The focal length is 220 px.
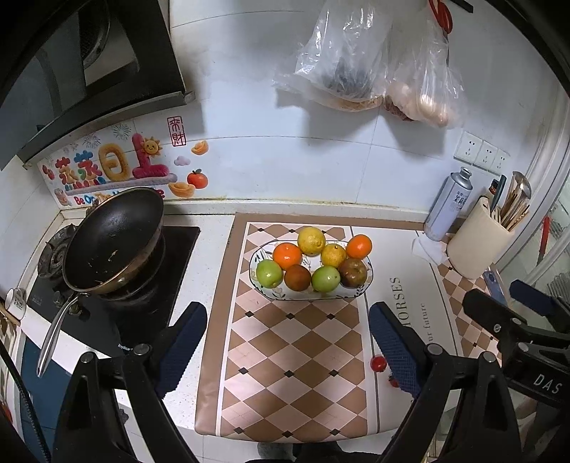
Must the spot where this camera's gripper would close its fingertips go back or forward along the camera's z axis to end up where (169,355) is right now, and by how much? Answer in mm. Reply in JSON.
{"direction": "back", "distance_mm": 60}

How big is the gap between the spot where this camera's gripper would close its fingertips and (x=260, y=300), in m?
0.335

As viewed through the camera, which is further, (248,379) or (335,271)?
(335,271)

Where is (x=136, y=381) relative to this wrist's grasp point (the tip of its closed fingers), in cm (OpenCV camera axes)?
(-5.3, 1.4, -8.0)

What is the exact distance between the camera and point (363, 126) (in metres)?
0.429

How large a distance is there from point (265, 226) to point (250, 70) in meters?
0.399

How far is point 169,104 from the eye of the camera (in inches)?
12.10

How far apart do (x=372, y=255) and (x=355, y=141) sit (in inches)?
11.41

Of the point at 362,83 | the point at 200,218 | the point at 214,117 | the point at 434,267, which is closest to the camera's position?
the point at 362,83

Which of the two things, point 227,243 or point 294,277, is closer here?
point 294,277

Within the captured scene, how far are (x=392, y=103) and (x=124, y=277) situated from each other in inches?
24.69

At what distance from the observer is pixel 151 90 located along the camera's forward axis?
28.0 cm

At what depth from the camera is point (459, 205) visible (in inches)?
18.29

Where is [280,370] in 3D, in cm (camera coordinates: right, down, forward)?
(-1.1, 23.5, 35.1)

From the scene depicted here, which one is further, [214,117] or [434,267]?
[434,267]

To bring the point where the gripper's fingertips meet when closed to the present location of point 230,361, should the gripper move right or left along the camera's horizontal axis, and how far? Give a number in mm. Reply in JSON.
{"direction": "left", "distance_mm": 106}

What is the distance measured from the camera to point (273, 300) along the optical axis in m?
0.449

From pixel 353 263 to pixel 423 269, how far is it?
245mm

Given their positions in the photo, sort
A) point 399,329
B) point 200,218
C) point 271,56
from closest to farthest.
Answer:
point 399,329 → point 271,56 → point 200,218

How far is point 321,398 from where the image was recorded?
0.315 m

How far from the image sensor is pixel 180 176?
1.759ft

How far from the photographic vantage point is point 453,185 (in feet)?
1.471

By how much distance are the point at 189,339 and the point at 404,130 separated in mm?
565

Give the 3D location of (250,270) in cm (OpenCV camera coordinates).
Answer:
(-7.8, 6.0, 46.4)

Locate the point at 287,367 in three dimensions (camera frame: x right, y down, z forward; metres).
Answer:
(0.001, 0.231, 0.355)

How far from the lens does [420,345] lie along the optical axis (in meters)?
0.071

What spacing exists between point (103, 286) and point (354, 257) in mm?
519
